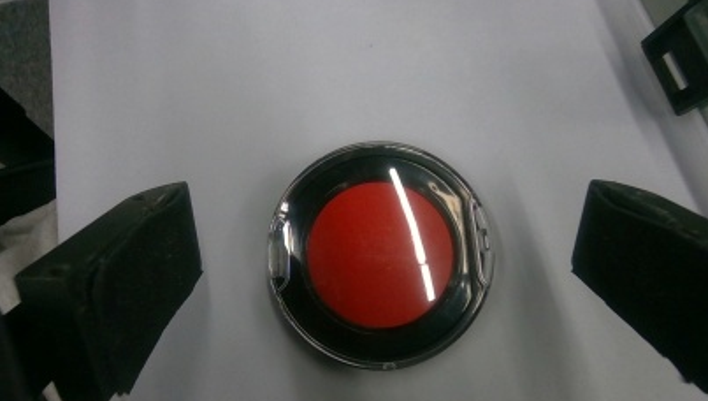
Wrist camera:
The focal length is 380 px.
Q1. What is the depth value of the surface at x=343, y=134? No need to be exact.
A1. 0.12 m

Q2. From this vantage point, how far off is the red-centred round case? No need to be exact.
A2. 0.10 m

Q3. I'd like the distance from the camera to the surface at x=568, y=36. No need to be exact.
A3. 0.13 m

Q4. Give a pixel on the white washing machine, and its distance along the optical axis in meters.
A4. not found

